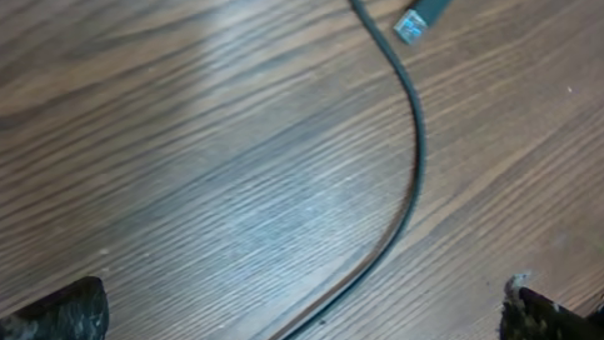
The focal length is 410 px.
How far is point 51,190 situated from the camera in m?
0.180

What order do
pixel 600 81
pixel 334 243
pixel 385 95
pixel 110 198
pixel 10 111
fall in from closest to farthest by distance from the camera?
pixel 10 111, pixel 110 198, pixel 385 95, pixel 334 243, pixel 600 81

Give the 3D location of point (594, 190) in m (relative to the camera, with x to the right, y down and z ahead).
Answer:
(0.219, 0.015, 0.298)

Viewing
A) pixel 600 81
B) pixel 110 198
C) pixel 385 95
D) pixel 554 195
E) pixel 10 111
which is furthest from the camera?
pixel 554 195

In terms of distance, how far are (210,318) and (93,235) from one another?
0.262 ft

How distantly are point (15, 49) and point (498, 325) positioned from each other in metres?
0.356

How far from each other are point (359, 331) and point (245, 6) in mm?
214

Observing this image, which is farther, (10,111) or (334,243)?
(334,243)

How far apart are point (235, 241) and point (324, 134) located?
7.4 centimetres

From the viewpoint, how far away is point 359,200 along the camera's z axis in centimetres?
23.4

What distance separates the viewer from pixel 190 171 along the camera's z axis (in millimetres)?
196

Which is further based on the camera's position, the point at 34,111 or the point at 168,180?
the point at 168,180

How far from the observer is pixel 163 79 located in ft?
0.582

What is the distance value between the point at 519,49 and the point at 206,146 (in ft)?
0.607

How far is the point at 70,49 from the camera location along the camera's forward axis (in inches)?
6.40

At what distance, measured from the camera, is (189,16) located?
0.563 feet

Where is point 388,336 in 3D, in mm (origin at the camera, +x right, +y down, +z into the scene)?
(60, 116, 284)

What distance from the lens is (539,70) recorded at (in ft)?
0.789

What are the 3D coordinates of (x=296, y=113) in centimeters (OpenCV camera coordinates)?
(-0.2, -2.8, 20.3)

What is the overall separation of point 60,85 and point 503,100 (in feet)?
0.762

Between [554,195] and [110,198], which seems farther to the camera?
[554,195]

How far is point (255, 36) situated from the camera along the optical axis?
0.183m

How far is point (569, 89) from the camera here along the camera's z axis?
0.254 meters
